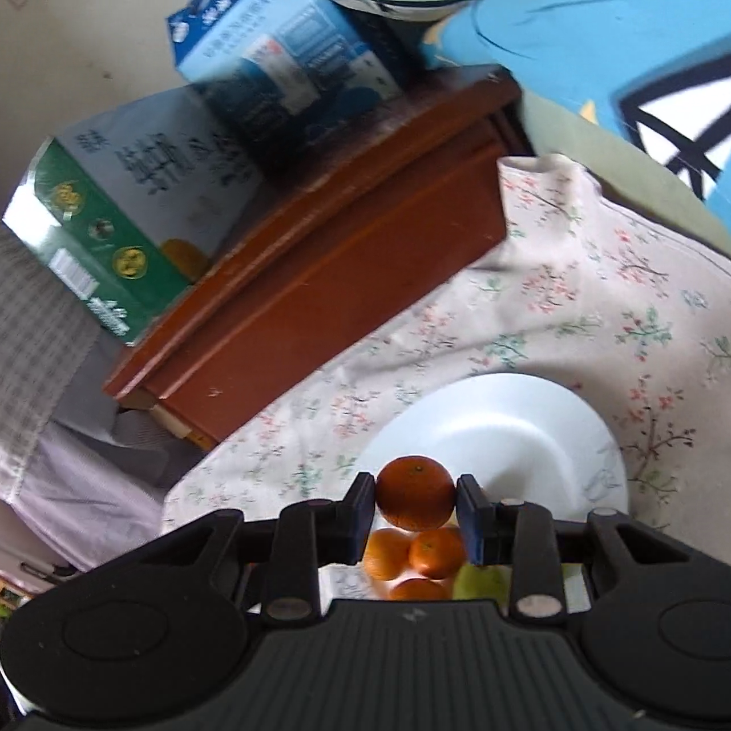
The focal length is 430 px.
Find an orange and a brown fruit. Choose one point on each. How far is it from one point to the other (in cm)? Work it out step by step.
Orange: pixel (436, 552), depth ≈ 22.5 cm
Brown fruit: pixel (414, 493), depth ≈ 13.7 cm
Difference in the image plane ≈ 5.9 cm
Depth difference = 22.5 − 13.7 = 8.8 cm
Straight-line distance = √(difference in the image plane² + depth difference²) = √(5.9² + 8.8²) = 10.6 cm
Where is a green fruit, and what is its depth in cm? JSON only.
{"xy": [477, 583], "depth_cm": 20.0}
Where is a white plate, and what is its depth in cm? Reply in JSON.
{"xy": [531, 441], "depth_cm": 26.1}
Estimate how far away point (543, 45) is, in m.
0.182
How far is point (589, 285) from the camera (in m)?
0.308
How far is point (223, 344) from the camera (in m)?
0.382
